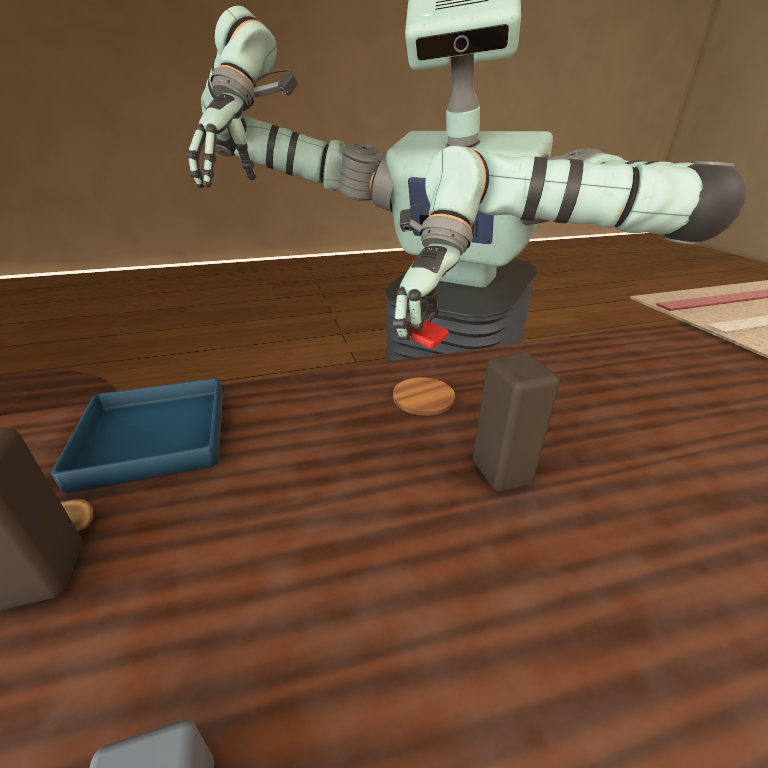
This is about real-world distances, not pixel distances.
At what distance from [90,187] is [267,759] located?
14.716 feet

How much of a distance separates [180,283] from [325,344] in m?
1.791

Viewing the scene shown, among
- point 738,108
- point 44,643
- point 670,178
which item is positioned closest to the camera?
point 44,643

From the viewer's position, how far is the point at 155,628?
320mm

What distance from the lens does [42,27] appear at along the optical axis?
2.953m

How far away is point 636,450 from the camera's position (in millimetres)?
501

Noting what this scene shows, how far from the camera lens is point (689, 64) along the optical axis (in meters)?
4.424

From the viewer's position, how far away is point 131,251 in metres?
3.823

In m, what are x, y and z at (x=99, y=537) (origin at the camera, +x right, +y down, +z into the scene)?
(-0.273, 0.147, 0.391)

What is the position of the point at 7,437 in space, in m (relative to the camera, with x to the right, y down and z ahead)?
(-0.279, 0.040, 0.303)

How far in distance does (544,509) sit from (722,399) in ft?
1.272

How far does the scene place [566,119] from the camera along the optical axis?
4348 millimetres

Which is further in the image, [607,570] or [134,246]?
[134,246]

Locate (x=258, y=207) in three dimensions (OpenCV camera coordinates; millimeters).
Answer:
(-1210, -1701, 3938)

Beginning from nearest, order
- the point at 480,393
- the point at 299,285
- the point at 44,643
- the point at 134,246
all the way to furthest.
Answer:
the point at 44,643 → the point at 480,393 → the point at 299,285 → the point at 134,246

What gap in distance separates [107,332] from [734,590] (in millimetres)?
3127

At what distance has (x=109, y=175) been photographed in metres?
3.491

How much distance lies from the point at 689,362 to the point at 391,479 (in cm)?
57.9

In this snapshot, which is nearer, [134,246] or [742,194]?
[742,194]

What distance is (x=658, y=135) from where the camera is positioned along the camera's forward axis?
186.60 inches

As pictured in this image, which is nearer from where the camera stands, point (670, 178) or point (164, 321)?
point (670, 178)

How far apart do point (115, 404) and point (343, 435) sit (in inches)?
12.61

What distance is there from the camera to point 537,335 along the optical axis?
2.616 m
